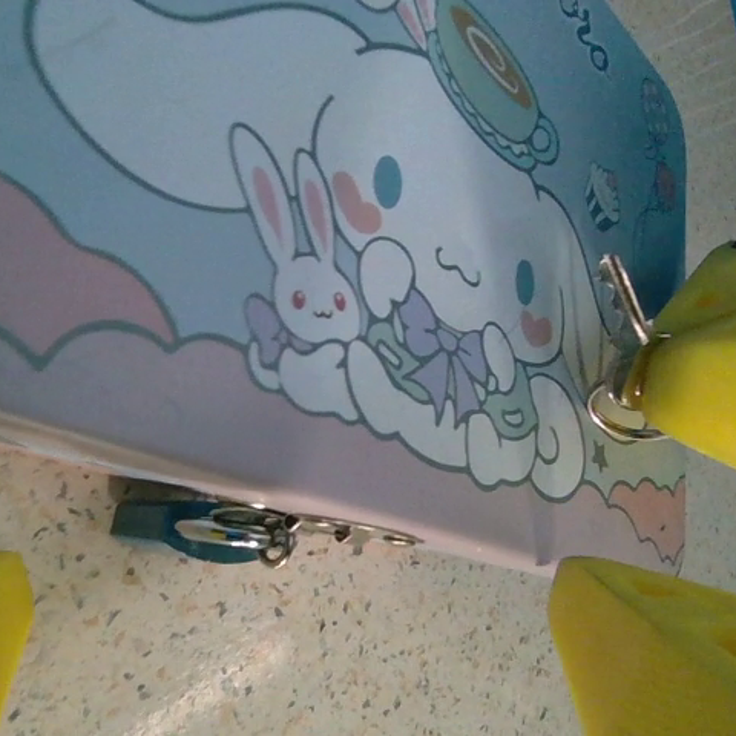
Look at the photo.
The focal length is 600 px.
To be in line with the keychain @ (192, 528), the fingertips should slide 19 mm to the left.
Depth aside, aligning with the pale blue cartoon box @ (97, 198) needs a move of 19 mm to the left and 61 mm up.
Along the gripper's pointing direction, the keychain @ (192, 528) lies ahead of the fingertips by 22 mm.
